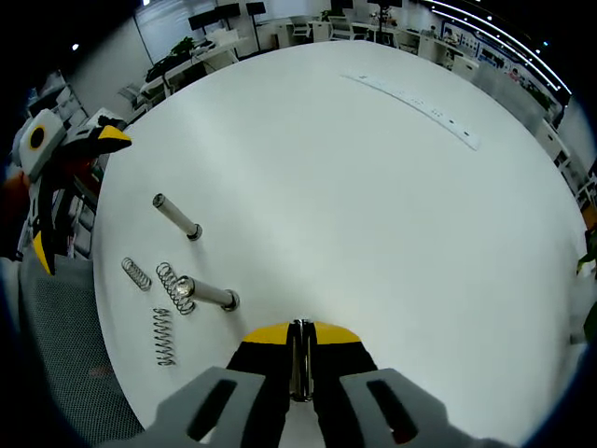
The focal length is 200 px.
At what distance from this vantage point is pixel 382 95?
261 millimetres

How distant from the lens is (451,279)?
4.97 inches

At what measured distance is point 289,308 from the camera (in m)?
0.13

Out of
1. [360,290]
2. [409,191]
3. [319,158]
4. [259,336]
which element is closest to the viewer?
[259,336]

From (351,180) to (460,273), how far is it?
134 millimetres

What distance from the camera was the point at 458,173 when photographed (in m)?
0.17

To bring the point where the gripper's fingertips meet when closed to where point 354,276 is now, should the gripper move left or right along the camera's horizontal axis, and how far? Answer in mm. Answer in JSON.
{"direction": "right", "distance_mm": 35}

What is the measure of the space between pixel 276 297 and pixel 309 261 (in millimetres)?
36

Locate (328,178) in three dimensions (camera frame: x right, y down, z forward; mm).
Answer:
(25, -50, 182)

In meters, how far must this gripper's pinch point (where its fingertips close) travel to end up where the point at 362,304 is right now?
0.04

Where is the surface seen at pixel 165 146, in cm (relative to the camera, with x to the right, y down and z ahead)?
(-24.0, -14.9, 25.9)

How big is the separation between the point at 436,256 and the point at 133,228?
0.34 meters

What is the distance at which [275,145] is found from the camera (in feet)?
0.70

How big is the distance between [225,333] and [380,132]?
0.27 m

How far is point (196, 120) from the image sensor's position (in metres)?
0.28

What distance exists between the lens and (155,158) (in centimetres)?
24.8

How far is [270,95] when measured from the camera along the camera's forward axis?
28.3cm

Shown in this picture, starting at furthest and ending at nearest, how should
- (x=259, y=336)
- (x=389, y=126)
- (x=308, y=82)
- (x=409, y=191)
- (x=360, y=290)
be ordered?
(x=308, y=82)
(x=389, y=126)
(x=409, y=191)
(x=360, y=290)
(x=259, y=336)

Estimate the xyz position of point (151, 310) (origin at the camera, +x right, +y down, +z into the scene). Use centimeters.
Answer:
(-14.6, 7.7, 13.7)

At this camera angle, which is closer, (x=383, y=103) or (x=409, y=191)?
(x=409, y=191)

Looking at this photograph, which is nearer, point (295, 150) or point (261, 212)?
point (261, 212)

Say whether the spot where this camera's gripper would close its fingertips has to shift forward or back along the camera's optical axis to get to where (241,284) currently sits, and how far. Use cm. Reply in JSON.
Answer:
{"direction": "forward", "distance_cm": 1.9}

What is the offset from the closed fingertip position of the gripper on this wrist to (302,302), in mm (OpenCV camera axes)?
(-4, -10, 9)

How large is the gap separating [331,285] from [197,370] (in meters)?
0.13

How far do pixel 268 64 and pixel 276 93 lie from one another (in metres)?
0.26

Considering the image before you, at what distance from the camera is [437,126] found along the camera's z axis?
0.22 metres

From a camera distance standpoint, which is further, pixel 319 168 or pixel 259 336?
pixel 319 168
